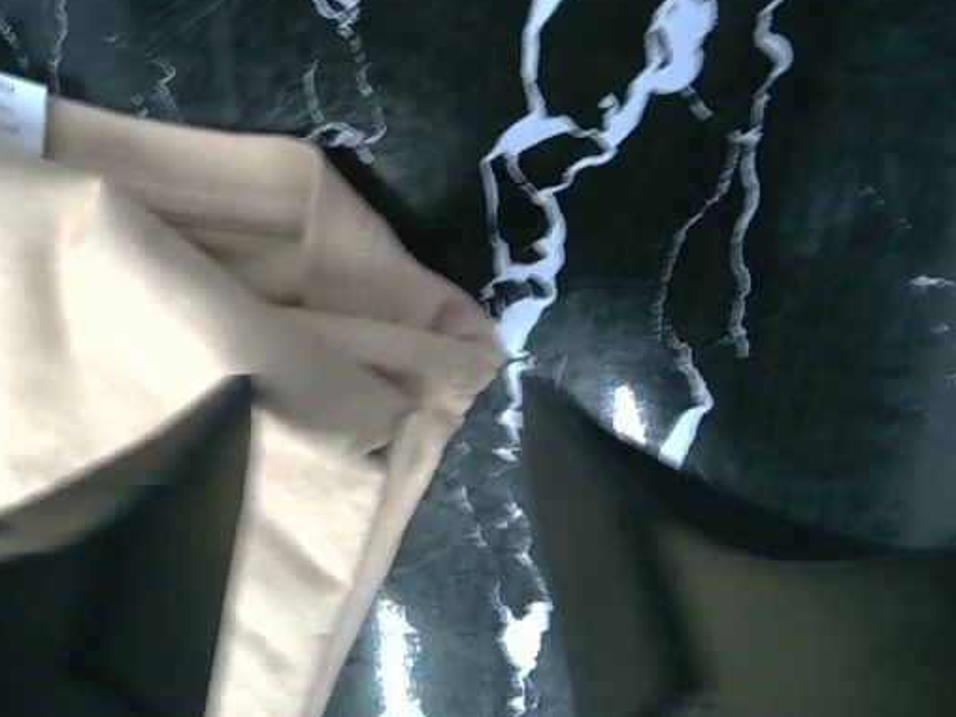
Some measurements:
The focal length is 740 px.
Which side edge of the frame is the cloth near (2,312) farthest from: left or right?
right
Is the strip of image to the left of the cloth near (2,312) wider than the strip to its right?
no
